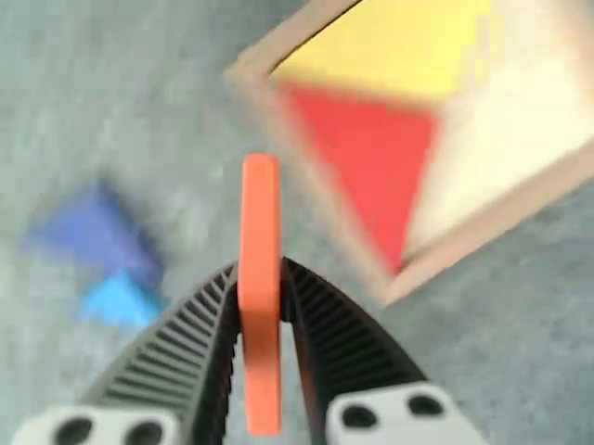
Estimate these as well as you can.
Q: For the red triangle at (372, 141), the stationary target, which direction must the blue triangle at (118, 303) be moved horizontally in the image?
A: Right.
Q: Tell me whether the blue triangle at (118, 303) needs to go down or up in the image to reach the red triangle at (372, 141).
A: Up.
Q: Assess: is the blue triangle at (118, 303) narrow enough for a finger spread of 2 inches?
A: Yes.
